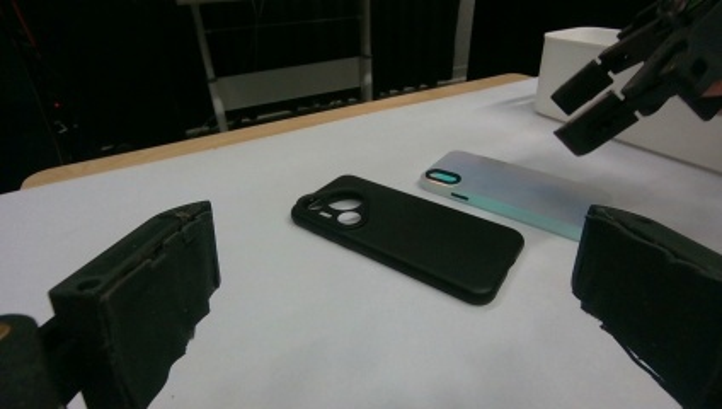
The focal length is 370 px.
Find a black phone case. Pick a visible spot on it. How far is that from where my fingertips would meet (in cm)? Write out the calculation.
Where the fingertips would meet: pixel (392, 229), depth ≈ 11.4 cm
Black phone case: pixel (409, 236), depth ≈ 26.0 cm
Forward = object depth − fingertip depth = 26.0 − 11.4 = 14.6 cm
Right of the fingertips ≈ 2.4 cm
Down from the fingertips ≈ 1.4 cm
Distance = √(forward² + right² + down²) = √(14.6² + 2.4² + 1.4²) = 14.9 cm
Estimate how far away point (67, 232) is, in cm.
29.2
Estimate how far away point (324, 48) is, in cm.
189.3
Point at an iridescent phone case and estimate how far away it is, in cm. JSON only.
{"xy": [511, 195], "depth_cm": 30.7}
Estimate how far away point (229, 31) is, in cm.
166.8
